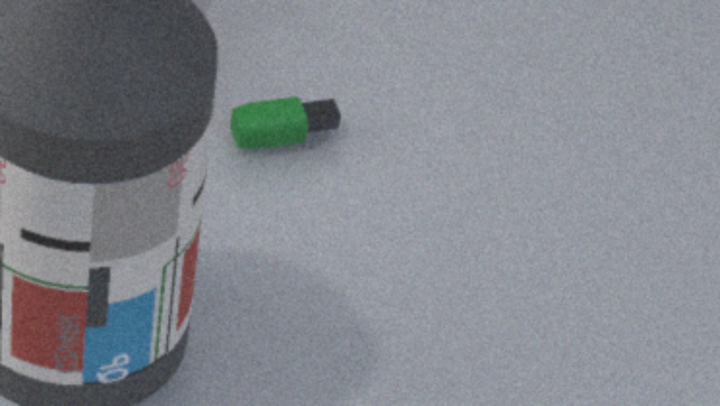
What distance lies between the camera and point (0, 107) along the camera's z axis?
0.662m

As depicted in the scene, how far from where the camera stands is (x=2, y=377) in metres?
0.739

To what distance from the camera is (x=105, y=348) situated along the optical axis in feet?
2.371

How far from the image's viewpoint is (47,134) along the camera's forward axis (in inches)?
25.97

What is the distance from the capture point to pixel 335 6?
0.878 metres

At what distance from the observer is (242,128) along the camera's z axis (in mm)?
817

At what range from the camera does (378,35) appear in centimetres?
87.0

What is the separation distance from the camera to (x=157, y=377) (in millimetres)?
748

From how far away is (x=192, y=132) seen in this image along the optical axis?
68.0cm
